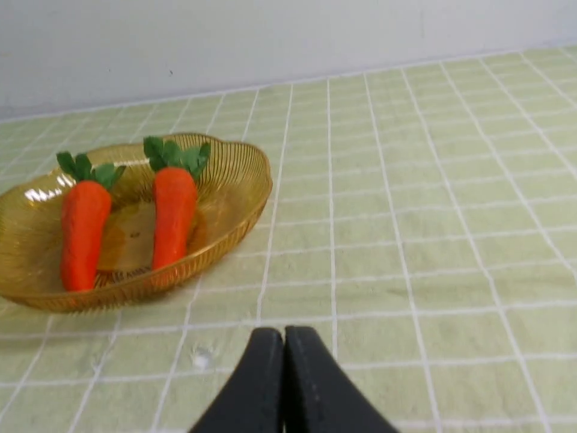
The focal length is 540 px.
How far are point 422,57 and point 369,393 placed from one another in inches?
22.35

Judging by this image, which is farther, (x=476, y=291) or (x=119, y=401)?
(x=476, y=291)

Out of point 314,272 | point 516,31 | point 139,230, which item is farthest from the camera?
point 516,31

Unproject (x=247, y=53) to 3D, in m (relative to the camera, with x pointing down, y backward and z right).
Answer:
(-0.222, -0.749, -0.056)

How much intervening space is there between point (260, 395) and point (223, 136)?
0.557m

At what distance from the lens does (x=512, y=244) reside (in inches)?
14.89

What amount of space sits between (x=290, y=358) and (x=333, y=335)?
23.3cm

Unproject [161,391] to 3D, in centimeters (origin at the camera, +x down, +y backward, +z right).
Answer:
(9.9, -30.6, -7.2)

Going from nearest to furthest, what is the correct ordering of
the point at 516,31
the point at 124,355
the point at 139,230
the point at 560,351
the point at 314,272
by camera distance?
the point at 560,351 → the point at 124,355 → the point at 314,272 → the point at 139,230 → the point at 516,31

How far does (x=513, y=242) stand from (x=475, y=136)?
179mm

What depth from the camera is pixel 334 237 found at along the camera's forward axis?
41.6 centimetres

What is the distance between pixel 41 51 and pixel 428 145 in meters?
0.558

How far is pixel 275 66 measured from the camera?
0.757 m

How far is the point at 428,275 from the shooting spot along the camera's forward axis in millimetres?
361

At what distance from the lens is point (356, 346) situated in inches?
12.39

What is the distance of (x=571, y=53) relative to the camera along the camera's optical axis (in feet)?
2.253

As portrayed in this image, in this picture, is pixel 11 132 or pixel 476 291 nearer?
pixel 476 291

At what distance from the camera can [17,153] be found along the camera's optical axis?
68.3 centimetres

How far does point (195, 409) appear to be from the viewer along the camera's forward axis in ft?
0.957

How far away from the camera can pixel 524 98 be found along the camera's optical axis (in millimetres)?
592

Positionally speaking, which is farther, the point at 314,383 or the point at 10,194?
the point at 10,194

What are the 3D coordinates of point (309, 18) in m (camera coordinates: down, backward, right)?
(-0.258, -0.721, 0.027)

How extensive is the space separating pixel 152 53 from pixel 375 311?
0.560 meters
